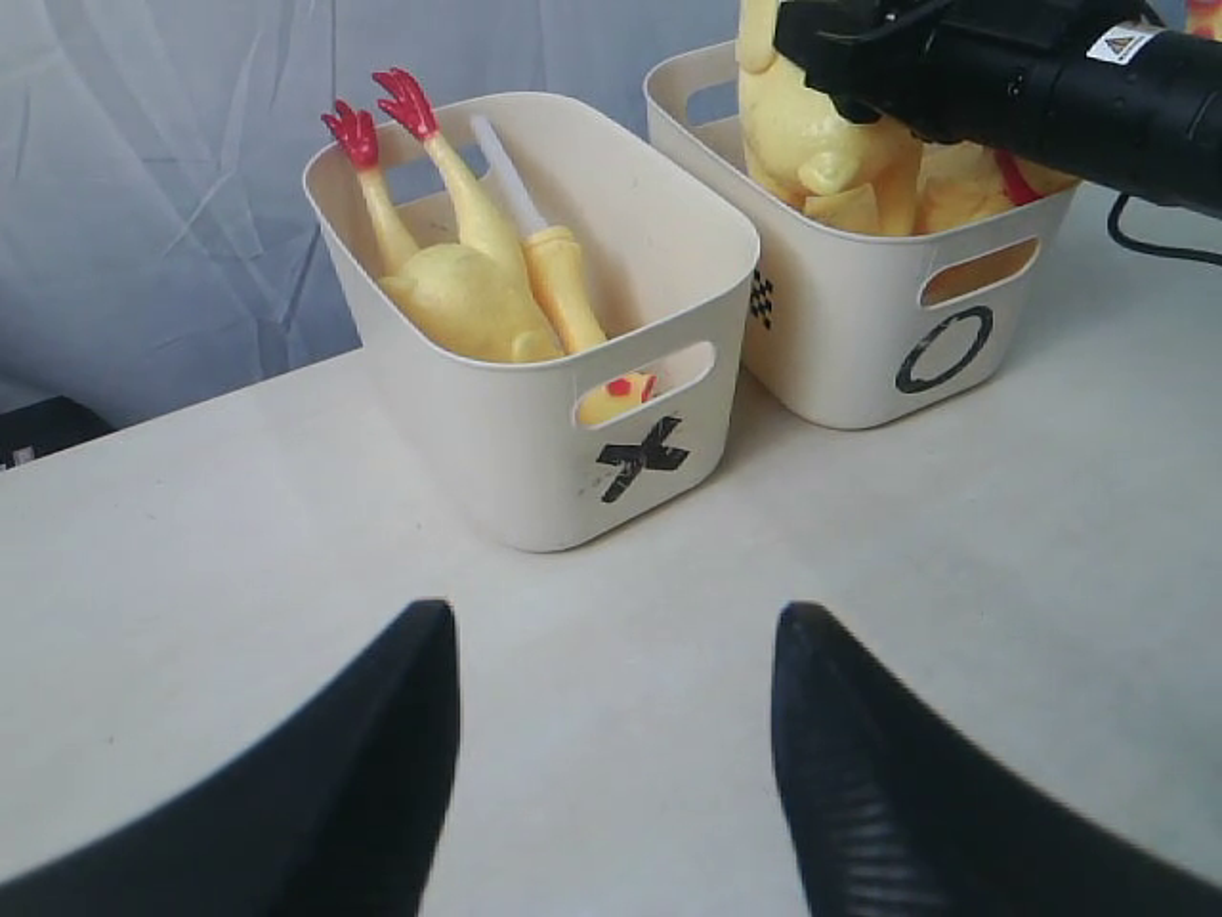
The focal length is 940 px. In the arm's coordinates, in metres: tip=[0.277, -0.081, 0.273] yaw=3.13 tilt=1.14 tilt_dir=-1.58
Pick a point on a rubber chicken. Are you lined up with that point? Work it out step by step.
Rubber chicken: at (812, 157)
Where the gripper would land if lowered straight down: below the image
Gap right in the image ≈ 0.100 m
Gap up in the image ≈ 0.366 m
Image right, in the arm's axes = (cos(yaw), sin(yaw)) = (cos(3.13), sin(3.13)) = (-1.000, 0.012)
Image up, in the arm's axes = (-sin(yaw), cos(yaw)) = (-0.012, -1.000)
Move = gap right · image right + gap up · image up = 0.100 · (-1.000, 0.012) + 0.366 · (-0.012, -1.000) = (-0.104, -0.365) m
Goal = tip + move = (0.277, -0.081) + (-0.104, -0.365) = (0.173, -0.446) m
Length of the move = √((-0.104)² + (-0.365)²) = 0.380 m
Lined up (within 0.02 m)? 0.380 ≥ 0.02, so no
